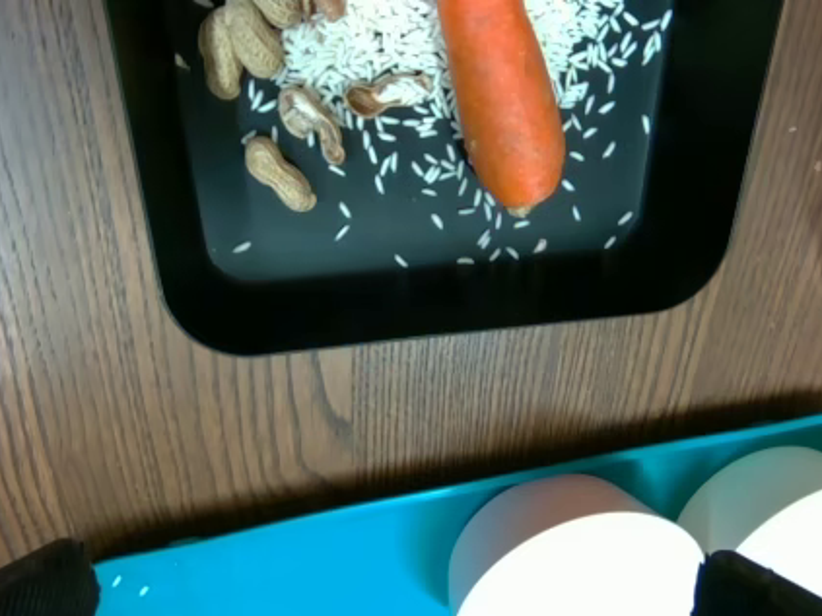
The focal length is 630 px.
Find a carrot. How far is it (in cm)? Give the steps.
Position in the image: (504, 90)
Endpoints: (459, 112), (552, 90)
Apparent size = sqrt((552 - 459)**2 + (112 - 90)**2) = 96 px
Real size ~ 2.9 cm
Depth = focal length * real size / apparent size = 630 * 2.9 / 96 = 19.0 cm
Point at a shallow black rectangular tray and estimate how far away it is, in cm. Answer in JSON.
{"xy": [323, 292], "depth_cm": 22.9}
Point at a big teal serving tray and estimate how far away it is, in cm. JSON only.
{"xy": [288, 609], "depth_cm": 30.1}
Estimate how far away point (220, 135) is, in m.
0.202
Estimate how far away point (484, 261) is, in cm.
24.0
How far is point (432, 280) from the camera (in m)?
0.236
